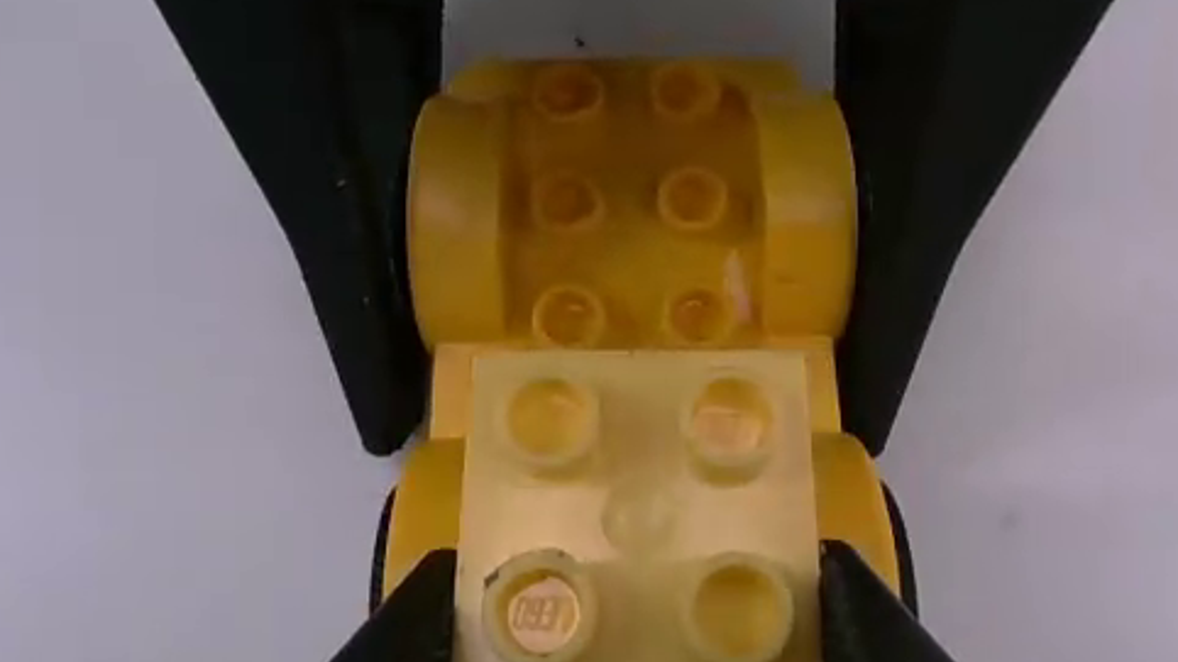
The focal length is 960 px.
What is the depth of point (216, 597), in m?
0.13
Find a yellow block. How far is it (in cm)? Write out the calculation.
Location: (639, 626)
Opposite edges: (458, 597), (815, 579)
Apparent size = √((815 − 458)² + (597 − 579)²) = 357 px
True size ≈ 3.1 cm
Depth = focal length × true size ÷ apparent size = 960 × 3.1 ÷ 357 = 8.3 cm
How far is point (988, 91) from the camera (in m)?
0.10
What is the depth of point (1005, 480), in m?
0.14
